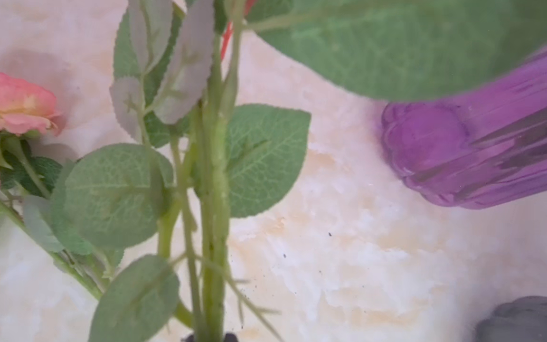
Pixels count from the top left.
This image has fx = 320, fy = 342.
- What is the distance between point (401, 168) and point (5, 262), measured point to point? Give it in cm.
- 29.4 cm
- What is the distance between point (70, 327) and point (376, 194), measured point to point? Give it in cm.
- 24.2 cm
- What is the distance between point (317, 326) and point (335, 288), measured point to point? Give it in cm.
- 2.8 cm
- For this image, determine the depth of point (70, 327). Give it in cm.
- Approximately 19.6 cm.
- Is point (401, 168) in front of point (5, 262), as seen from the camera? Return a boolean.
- false
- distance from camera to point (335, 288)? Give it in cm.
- About 24.8 cm from the camera.
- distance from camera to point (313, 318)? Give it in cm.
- That's 24.0 cm.
